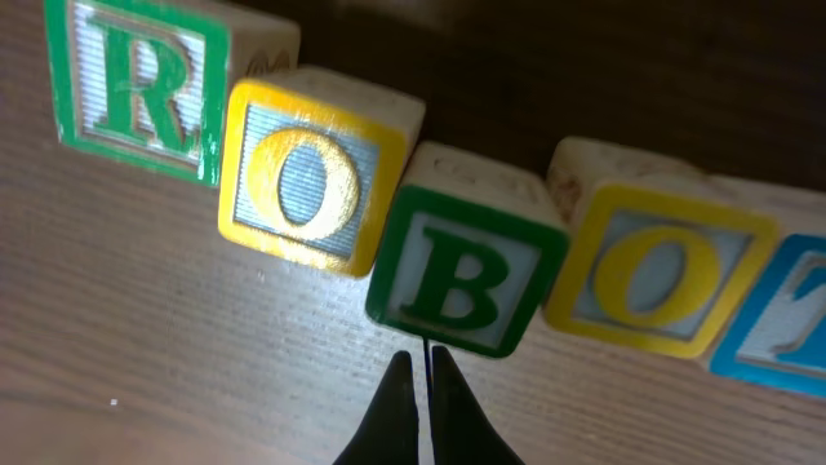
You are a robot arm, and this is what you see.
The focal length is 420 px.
Q1. In the picture, is the cube @ [474, 243] further left or further right than the yellow block @ [603, 262]?
A1. Left

Q2. From what you can see, is the yellow block @ [603, 262] too wide to fit between fingers opened to 60 millimetres?
A2. No

